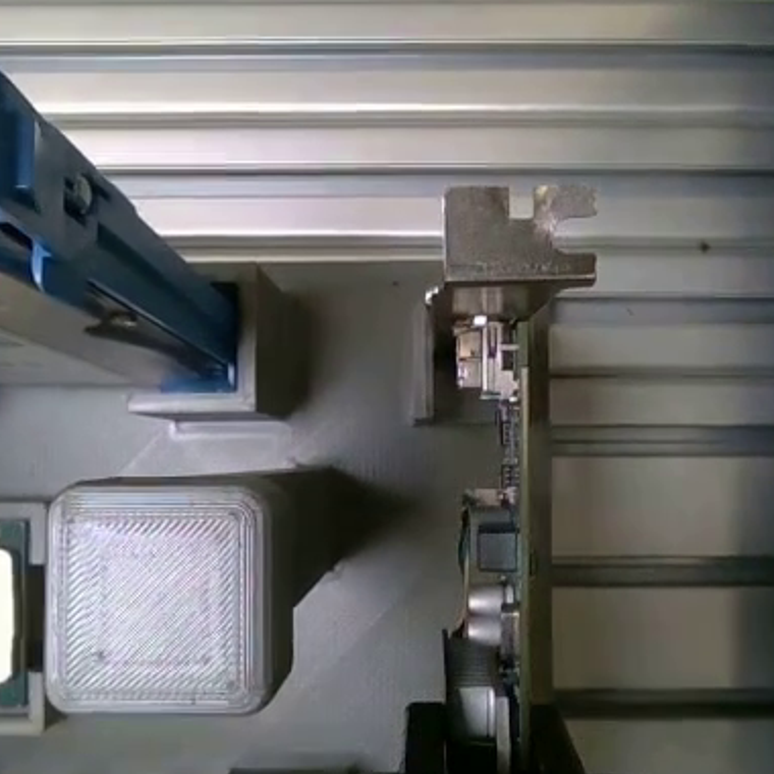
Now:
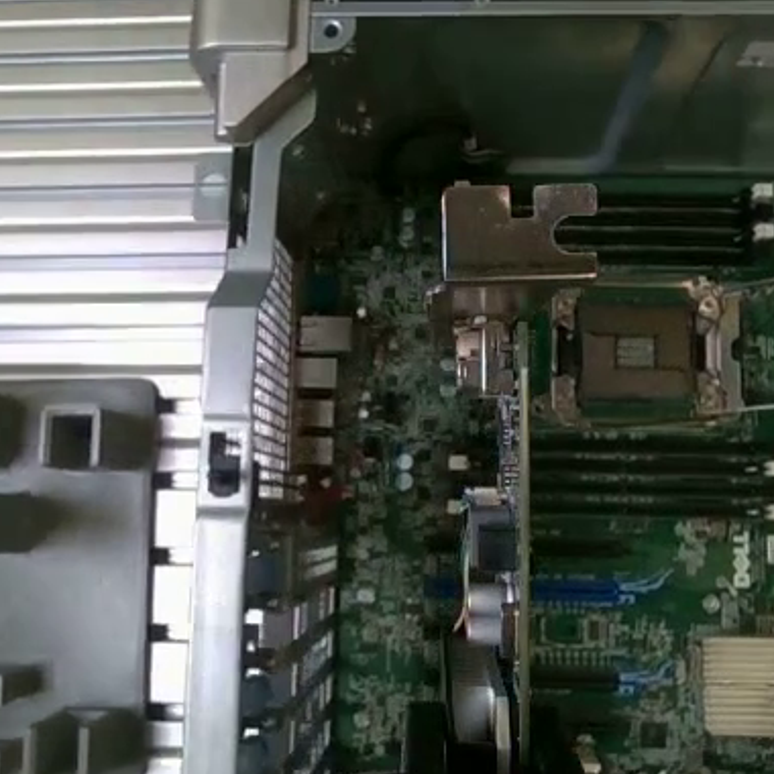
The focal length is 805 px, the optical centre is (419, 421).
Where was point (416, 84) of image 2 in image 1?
out of view
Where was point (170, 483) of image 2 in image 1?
[577, 446]
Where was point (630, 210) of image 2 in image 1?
out of view
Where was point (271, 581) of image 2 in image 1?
out of view
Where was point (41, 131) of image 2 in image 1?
out of view
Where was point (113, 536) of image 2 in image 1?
hidden
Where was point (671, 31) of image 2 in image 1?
out of view
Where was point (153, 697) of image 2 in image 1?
out of view
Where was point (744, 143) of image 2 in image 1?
out of view
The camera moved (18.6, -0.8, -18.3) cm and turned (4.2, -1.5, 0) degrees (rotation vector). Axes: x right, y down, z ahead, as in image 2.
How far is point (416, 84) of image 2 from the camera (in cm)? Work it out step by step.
In image 1: out of view, so can't triangulate
Depth by eye ~ 31.9 cm
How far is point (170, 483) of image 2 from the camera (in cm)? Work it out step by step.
In image 1: (577, 446)
Lens distortion: small
With the camera's turn undone = (577, 446) rotated by (-4.2, 1.5, 0) degrees = (600, 506)
Parallax in x = 600 - 170 = 430 px
Pixels from centre = 600 - 419 = 181 px
Depth = (focal length * move right - pixels from centre * move ahead) / parallax = (805 * 18.6 - 181 * (-18.3)) / 430 = (14973 - (-3312.3)) / 430 = 18285.3 / 430 = 42.5 cm
